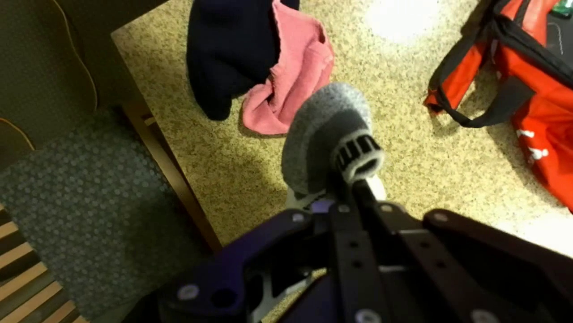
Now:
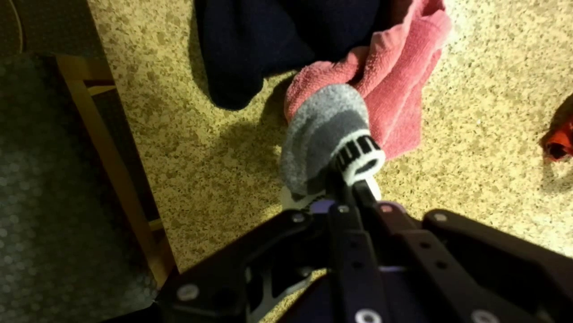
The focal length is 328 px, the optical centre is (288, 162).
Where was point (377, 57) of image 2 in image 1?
[275, 80]
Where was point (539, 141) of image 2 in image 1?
[423, 103]
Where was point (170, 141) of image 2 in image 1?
[190, 145]
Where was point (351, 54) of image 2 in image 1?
[267, 79]
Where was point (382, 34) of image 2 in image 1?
[271, 69]
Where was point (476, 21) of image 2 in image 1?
[357, 35]
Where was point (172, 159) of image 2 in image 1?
[193, 156]
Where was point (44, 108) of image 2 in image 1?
[120, 140]
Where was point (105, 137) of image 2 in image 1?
[161, 153]
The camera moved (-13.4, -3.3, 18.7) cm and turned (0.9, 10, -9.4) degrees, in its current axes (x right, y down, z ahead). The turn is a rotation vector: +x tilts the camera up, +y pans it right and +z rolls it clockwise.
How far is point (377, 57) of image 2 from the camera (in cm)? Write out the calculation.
In image 1: (275, 80)
Lens distortion: small
Without the rotation = (275, 80) rotated by (-0.9, -10, 9.4) degrees = (231, 78)
Shift in x = 231 - 377 = -146 px
Pixels from centre = 231 - 288 = -57 px
Depth = (focal length * move right - pixels from centre * move ahead) / shift = (328 * (-13.4) - (-57) * 18.7) / (-146) = (-4395.2 - (-1065.9)) / (-146) = -3329.3 / (-146) = 22.8 cm
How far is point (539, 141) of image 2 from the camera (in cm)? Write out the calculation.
In image 1: (423, 103)
Lens distortion: small
Without the rotation = (423, 103) rotated by (-0.9, -10, 9.4) degrees = (367, 128)
Shift in x = 367 - 539 = -172 px
Pixels from centre = 367 - 288 = 79 px
Depth = (focal length * move right - pixels from centre * move ahead) / shift = (328 * (-13.4) - 79 * 18.7) / (-172) = (-4395.2 - 1477.3) / (-172) = -5872.5 / (-172) = 34.1 cm
